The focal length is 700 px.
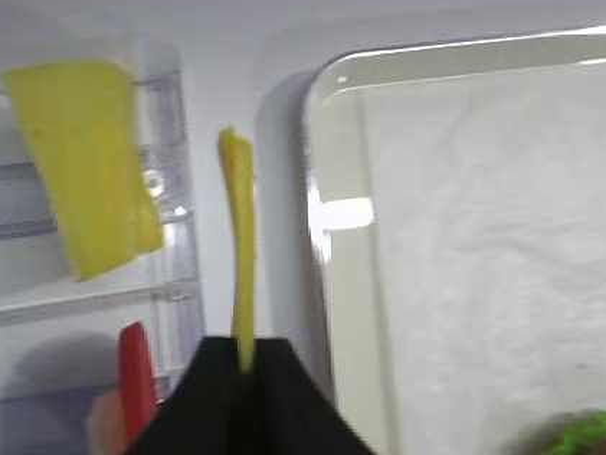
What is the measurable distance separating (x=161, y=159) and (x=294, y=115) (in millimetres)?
68

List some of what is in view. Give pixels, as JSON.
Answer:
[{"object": "yellow cheese slice", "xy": [242, 232]}]

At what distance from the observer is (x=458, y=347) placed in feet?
1.151

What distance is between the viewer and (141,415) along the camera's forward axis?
0.860 feet

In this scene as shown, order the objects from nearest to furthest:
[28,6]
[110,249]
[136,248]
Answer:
[110,249] < [136,248] < [28,6]

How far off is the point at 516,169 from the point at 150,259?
0.185m

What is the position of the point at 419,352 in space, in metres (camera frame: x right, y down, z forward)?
(0.056, 0.060, 0.348)

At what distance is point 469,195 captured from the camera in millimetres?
356

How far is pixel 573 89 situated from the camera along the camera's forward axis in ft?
1.201

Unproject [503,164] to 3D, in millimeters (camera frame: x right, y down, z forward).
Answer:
(98, -31, 359)

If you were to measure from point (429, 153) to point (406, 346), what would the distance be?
3.75 inches

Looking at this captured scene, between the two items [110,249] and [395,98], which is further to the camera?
[395,98]

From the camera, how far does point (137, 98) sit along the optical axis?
0.336 metres

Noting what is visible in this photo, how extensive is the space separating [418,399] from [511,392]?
46 millimetres

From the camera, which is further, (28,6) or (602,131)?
(602,131)

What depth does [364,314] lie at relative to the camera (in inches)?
13.63

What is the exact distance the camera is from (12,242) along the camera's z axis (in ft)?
1.075

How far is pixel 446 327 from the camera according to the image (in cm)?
35.1
